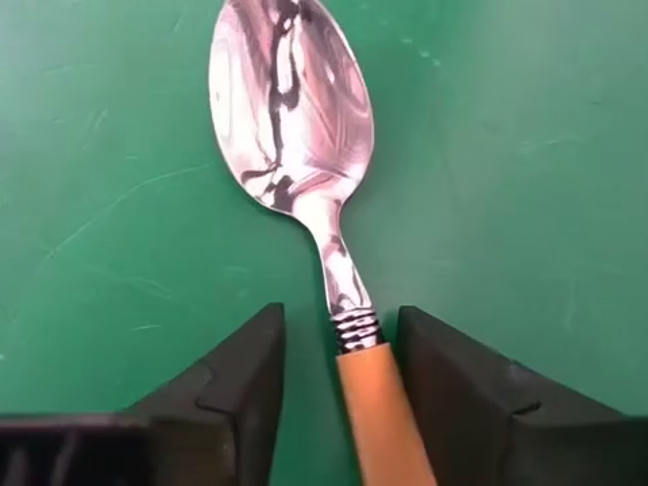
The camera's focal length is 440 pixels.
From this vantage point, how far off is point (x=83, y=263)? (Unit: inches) The depth is 4.1 inches.
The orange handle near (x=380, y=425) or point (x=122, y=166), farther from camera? Probably point (x=122, y=166).
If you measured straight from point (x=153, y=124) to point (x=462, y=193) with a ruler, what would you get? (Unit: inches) Straight line: 3.4 inches.
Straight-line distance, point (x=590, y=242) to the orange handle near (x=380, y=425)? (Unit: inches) Around 3.0 inches, point to point.
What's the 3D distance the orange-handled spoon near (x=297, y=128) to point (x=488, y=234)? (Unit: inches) I'd say 2.3 inches.
